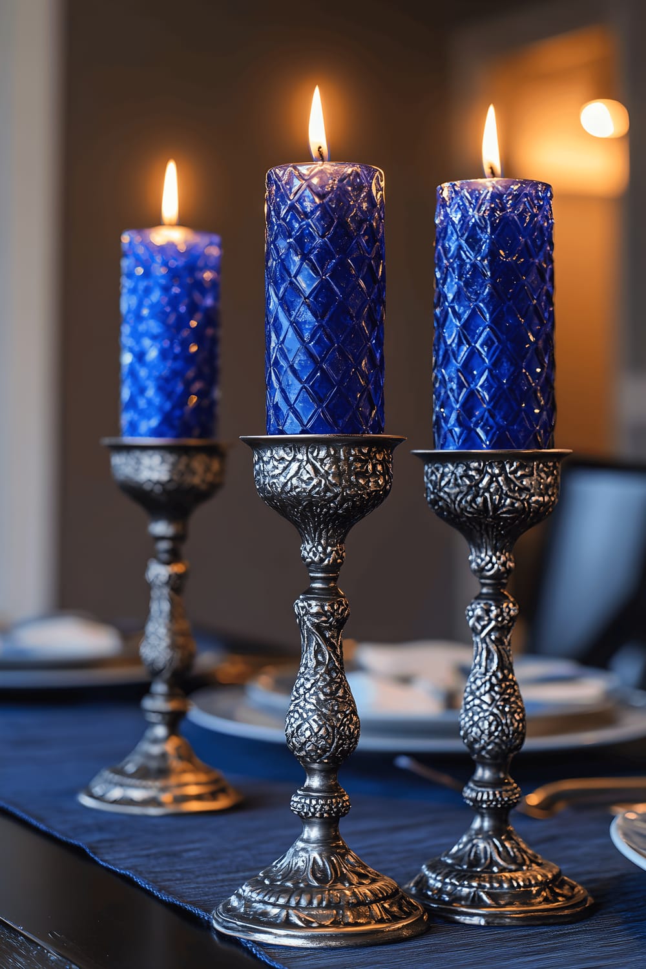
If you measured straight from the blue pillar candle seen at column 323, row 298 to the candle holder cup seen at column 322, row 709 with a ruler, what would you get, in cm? Roughly 17.8 centimeters.
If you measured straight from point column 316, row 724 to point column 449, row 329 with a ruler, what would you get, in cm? Roughly 18.6 centimeters.
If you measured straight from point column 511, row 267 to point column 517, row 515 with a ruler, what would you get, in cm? Roughly 11.1 centimeters.
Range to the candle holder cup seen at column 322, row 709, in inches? Roughly 32.0 inches from the viewpoint.
